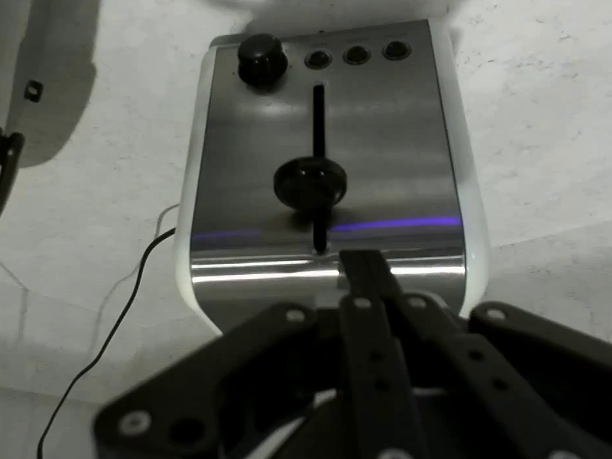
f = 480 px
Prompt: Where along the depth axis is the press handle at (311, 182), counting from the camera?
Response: ~8.0 inches

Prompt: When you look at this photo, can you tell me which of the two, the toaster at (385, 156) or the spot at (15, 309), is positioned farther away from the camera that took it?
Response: the spot at (15, 309)

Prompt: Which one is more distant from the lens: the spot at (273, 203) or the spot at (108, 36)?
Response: the spot at (108, 36)

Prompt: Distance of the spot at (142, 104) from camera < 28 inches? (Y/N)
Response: Y

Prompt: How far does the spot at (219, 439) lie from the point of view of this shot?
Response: ~3.5 inches

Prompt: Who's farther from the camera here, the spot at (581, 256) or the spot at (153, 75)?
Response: the spot at (581, 256)

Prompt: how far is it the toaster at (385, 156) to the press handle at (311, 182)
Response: ~2.3 inches

